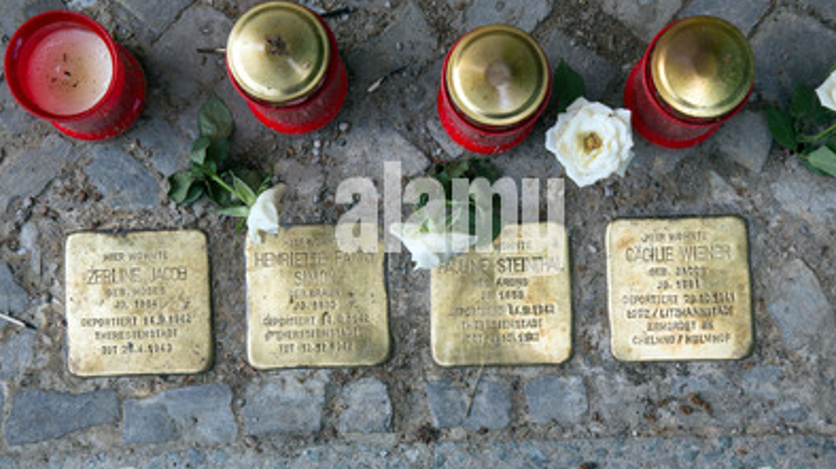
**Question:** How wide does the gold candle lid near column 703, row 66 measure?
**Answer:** Approximately 6.2 cm.

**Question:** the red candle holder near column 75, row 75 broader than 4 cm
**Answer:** Yep.

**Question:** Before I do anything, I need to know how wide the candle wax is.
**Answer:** Approximately 5.5 cm.

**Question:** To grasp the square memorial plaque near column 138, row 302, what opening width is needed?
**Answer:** Approximately 10.7 cm.

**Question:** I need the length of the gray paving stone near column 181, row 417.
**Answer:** Approximately 7.5 cm.

